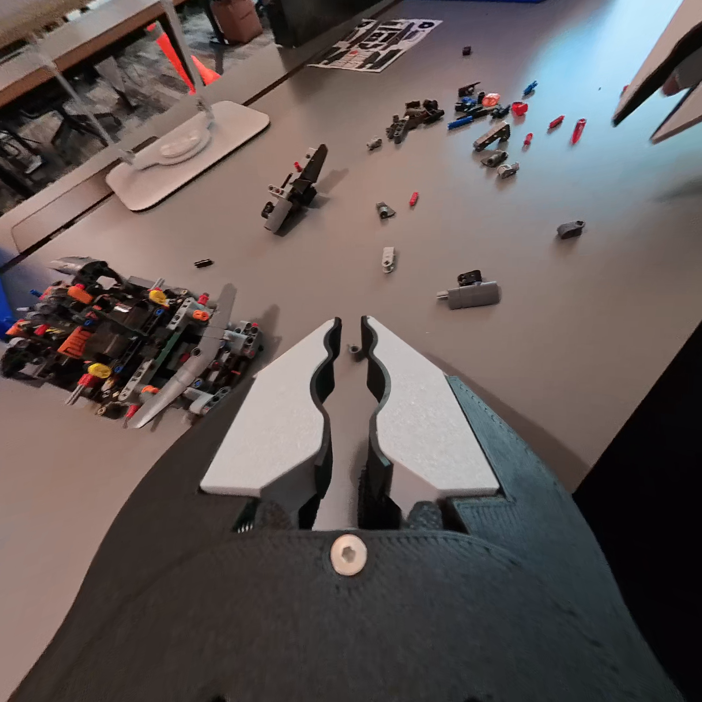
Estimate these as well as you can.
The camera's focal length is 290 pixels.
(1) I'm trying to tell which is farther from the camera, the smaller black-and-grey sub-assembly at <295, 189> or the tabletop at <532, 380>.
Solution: the smaller black-and-grey sub-assembly
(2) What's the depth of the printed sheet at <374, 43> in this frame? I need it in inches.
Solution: 18.0 in
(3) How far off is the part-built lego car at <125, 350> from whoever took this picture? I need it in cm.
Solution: 21.0 cm
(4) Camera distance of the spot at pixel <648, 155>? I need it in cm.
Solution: 23.0 cm
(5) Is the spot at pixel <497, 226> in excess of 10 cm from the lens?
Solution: yep
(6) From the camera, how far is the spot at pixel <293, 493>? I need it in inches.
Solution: 2.7 in
